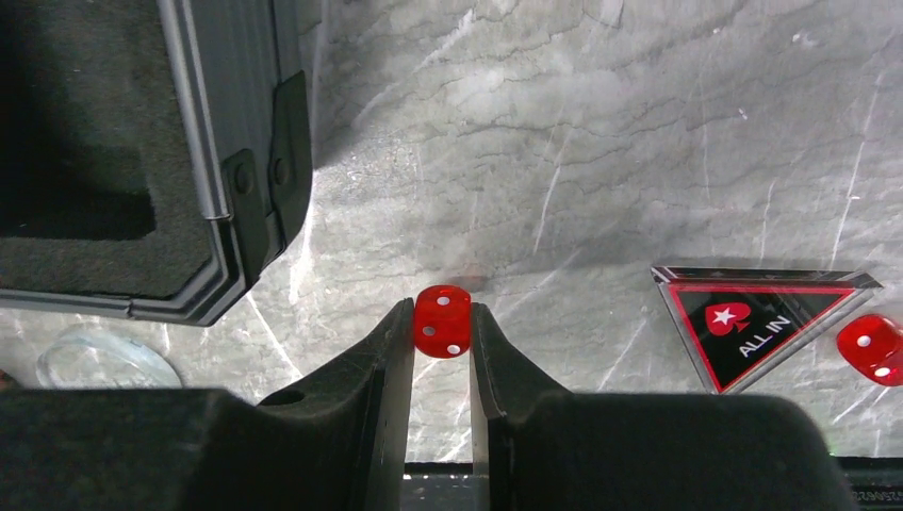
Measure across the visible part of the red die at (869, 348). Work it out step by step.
True size: about 2.2 cm
Opposite edges: (869, 315), (869, 378)
Size in the image = 378 - 315 = 63 px
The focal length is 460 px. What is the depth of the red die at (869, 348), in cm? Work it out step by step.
Depth = focal length * true size / size in the image = 460 * 2.2 / 63 = 16.1 cm
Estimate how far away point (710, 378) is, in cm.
17.4
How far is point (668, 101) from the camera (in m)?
0.129
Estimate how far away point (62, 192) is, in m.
0.104
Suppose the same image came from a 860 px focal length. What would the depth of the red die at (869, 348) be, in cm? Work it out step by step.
Depth = focal length * true size / size in the image = 860 * 2.2 / 63 = 30.0 cm
